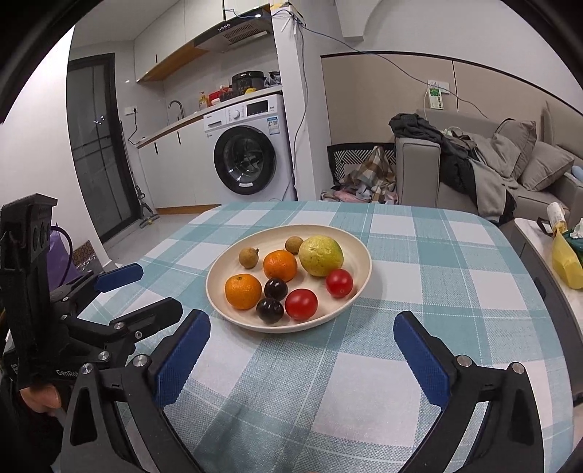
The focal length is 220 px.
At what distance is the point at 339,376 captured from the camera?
162 mm

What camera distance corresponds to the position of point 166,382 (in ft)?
0.18

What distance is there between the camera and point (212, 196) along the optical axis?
1.88m

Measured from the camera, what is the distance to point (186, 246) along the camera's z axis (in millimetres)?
396

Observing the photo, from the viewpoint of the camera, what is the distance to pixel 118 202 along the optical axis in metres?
1.93

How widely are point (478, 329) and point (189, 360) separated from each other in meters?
0.25

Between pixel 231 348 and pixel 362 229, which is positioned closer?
pixel 231 348

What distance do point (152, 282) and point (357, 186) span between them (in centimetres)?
227.5

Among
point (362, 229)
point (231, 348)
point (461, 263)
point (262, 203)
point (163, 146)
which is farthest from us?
point (163, 146)

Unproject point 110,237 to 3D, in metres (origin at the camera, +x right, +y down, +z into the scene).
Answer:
(-2.246, -0.152, 1.900)

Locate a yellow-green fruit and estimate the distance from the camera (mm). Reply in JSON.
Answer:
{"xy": [321, 255], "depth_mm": 249}

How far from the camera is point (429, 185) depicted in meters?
1.19

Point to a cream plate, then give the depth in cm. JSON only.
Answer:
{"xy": [222, 271], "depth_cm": 28.5}

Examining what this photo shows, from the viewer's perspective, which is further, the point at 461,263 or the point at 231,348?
the point at 461,263

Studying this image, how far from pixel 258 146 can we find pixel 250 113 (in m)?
0.26

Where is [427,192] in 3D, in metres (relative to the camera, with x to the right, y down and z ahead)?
(0.795, -0.368, 1.220)

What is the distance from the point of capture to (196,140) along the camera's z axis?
156.3 cm

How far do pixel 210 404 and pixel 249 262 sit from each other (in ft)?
0.63

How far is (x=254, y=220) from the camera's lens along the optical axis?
46.2cm
